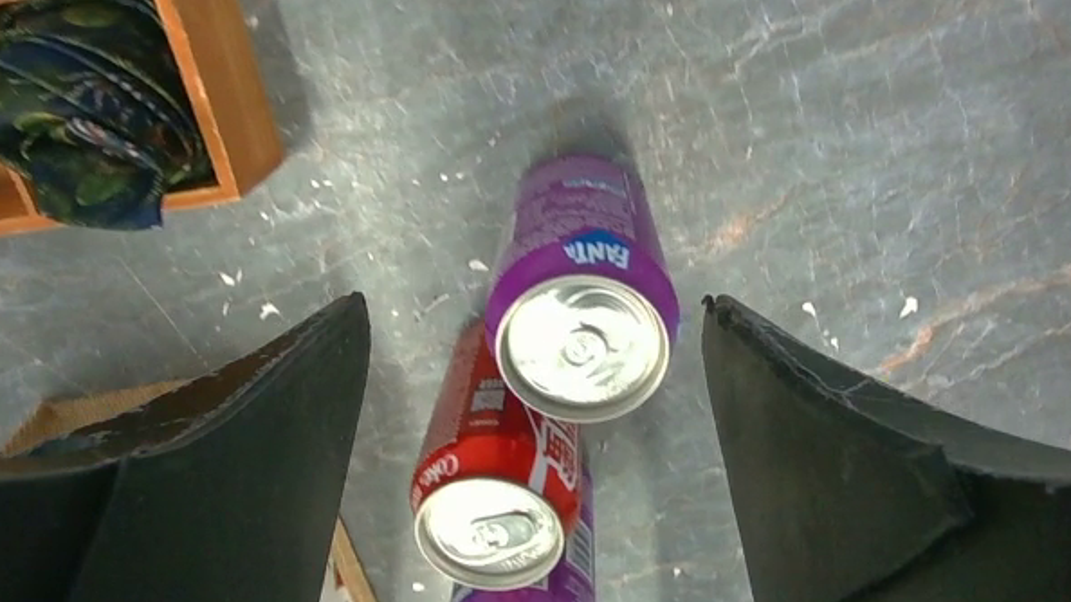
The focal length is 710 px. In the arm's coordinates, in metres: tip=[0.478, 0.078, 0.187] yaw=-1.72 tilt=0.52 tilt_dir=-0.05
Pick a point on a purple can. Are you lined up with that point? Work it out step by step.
Purple can: at (579, 292)
Spot straight below the gripper: (558, 136)
Offset right in the picture ~ 0.009 m
Offset up in the picture ~ -0.022 m
Picture right, in the arm's axes = (cos(yaw), sin(yaw)) = (cos(-1.72), sin(-1.72)) = (-0.149, -0.989)
Picture up, in the arm's axes = (-sin(yaw), cos(yaw)) = (0.989, -0.149)
Move = offset right * picture right + offset up * picture up = 0.009 * (-0.149, -0.989) + (-0.022) * (0.989, -0.149) = (-0.023, -0.006) m
Goal = tip + move = (0.478, 0.078) + (-0.023, -0.006) = (0.455, 0.072) m
Distance to move = sqrt((-0.023)**2 + (-0.006)**2) = 0.024 m
Lined up (within 0.02 m)? 0.024 >= 0.02, so no
